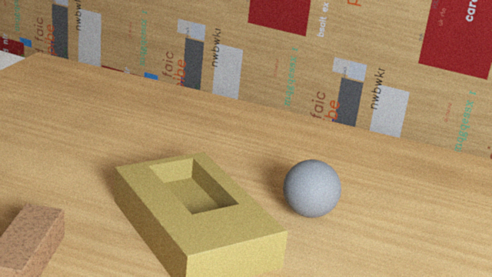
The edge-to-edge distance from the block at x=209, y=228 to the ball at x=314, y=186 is 3.2cm.
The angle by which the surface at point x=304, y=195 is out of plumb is 14°.
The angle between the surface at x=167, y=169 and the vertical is 0°.
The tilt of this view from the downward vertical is 64°.
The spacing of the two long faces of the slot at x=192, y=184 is 3.3cm.
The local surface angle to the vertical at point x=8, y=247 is 90°.
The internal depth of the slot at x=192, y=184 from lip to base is 1.6cm.
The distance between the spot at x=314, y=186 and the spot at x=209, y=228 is 8.5cm.
